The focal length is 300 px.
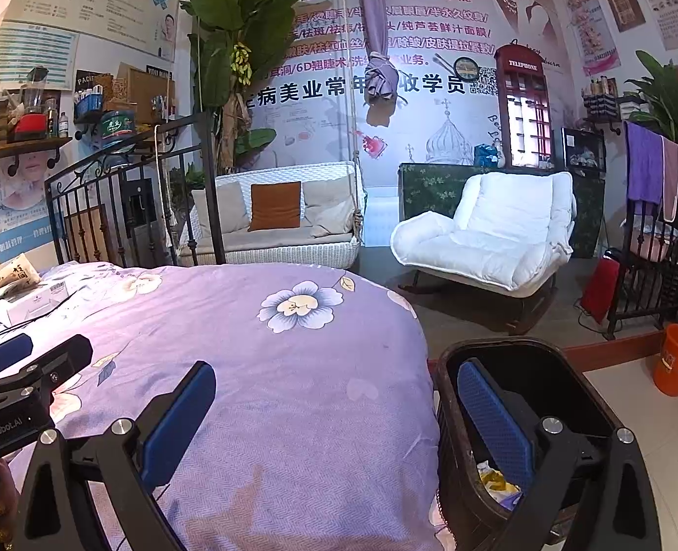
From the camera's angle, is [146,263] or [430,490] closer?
[430,490]

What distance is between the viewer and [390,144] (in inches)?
96.83

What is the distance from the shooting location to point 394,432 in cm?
22.5

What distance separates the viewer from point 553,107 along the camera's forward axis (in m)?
2.00

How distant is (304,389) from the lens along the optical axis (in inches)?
11.38

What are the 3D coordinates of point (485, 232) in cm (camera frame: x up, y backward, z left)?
(24.5, -157.1, -83.7)

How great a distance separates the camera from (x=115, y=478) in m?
0.04

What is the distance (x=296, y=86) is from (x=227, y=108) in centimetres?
72.8

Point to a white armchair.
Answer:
[487, 236]

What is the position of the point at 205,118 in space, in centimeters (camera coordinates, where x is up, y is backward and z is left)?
(56.0, -90.0, 47.3)

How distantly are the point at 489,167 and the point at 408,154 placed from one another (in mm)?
718

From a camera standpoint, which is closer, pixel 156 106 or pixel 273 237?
pixel 273 237

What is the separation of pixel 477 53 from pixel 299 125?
1841mm

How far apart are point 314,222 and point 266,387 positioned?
1550 millimetres

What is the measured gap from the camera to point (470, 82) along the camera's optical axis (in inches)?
84.17

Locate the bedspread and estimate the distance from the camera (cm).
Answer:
[292,383], 30.0 cm

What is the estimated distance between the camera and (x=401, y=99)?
2.31m

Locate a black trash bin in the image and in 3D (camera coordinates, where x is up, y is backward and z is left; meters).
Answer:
[522, 383], at (-0.172, -0.397, -0.294)

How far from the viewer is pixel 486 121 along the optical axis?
88.25 inches
